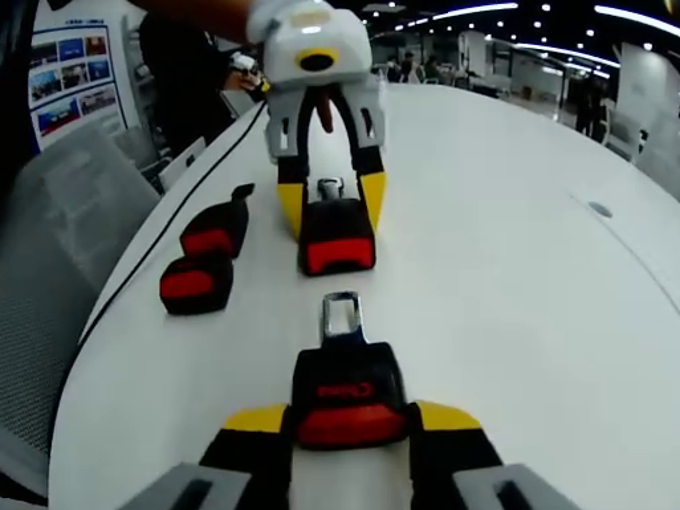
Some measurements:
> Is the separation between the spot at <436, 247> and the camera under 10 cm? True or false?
False.
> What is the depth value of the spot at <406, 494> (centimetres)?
8.3 cm.
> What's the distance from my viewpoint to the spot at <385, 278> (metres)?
0.188 m.
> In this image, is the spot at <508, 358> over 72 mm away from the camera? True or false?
True.
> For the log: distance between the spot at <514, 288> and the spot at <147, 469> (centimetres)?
26.0 cm.
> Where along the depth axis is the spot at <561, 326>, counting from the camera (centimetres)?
13.6 cm.
